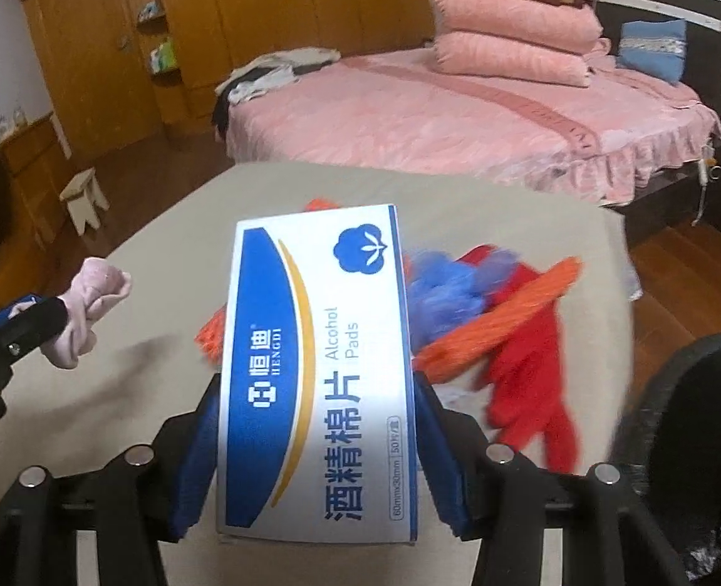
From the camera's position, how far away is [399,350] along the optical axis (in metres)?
0.100

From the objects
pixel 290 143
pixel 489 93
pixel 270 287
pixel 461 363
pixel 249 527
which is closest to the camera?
pixel 249 527

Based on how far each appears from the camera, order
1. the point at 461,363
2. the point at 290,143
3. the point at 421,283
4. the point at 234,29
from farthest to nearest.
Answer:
the point at 234,29 > the point at 290,143 > the point at 421,283 > the point at 461,363

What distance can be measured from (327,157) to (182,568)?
677 mm

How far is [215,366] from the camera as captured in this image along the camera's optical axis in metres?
0.282

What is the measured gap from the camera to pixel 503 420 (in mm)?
212

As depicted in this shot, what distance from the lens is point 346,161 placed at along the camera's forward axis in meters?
0.679

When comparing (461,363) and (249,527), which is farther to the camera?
(461,363)

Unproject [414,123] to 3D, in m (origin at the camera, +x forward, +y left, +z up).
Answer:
(0.816, -0.130, 0.383)

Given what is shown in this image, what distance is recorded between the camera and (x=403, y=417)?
3.66 inches

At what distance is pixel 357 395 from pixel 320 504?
30 mm

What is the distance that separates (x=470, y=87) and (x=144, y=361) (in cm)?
119.3

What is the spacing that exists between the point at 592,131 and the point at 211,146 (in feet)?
8.125

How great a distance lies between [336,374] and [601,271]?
0.332 meters

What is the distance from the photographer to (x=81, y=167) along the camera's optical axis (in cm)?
282.0

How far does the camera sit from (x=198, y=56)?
2398mm

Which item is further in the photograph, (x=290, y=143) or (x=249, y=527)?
(x=290, y=143)

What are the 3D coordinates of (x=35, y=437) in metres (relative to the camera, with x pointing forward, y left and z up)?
(0.224, 0.273, -0.130)

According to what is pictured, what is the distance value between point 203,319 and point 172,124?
320.5 cm

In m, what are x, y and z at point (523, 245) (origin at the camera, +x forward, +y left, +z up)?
(0.362, -0.165, 0.046)

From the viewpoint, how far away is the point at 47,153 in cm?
150.6

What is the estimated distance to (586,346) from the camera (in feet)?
0.851

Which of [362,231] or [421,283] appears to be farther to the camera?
[421,283]
